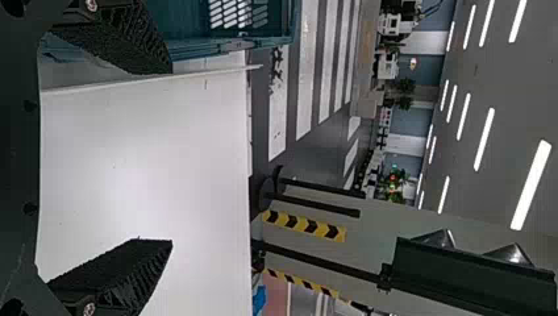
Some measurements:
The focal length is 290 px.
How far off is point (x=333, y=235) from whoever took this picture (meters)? 2.47 m
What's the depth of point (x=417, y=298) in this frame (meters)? 2.34 m
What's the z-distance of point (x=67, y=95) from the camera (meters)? 0.30 m
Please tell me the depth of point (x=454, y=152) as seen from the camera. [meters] 7.84 m
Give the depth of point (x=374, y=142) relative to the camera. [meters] 14.34 m
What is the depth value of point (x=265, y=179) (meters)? 2.67 m
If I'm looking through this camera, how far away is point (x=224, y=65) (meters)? 0.51 m
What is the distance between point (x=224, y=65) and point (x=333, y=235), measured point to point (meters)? 2.21 m
